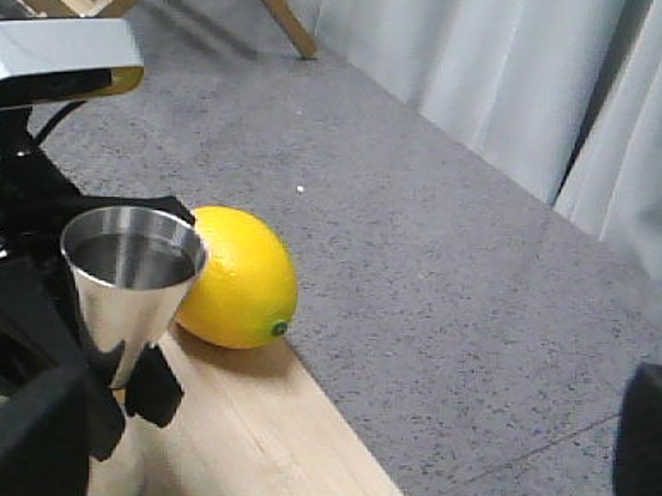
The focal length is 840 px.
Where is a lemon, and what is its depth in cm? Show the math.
Position in the image: (238, 307)
Edges: (230, 348), (252, 214)
Apparent size = sqrt((252 - 230)^2 + (348 - 214)^2) = 136 px
Physical size ≈ 6.8 cm
Depth = focal length * physical size / apparent size = 840 * 6.8 / 136 = 42.0 cm
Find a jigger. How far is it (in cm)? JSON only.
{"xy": [135, 257], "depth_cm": 29.7}
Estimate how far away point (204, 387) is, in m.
0.408
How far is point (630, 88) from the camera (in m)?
0.654
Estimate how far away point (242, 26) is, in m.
0.948
